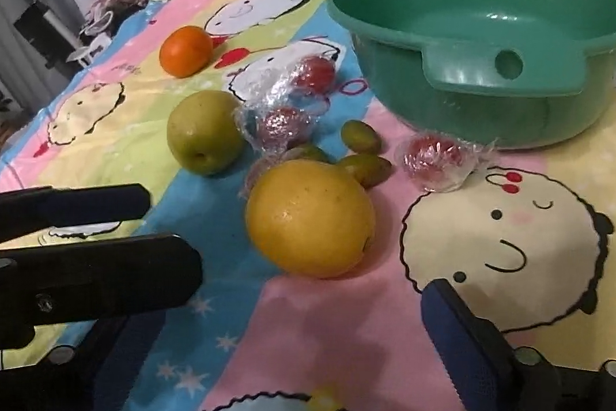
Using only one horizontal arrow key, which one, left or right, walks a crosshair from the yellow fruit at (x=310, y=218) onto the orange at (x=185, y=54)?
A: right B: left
B

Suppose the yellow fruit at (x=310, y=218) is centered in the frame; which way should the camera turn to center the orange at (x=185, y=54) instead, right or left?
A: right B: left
B

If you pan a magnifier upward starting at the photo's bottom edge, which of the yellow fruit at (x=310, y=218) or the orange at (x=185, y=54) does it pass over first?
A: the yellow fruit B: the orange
A

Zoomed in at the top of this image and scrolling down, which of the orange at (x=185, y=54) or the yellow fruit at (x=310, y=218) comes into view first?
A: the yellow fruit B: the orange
B

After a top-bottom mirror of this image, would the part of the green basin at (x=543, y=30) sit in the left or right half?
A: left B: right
B

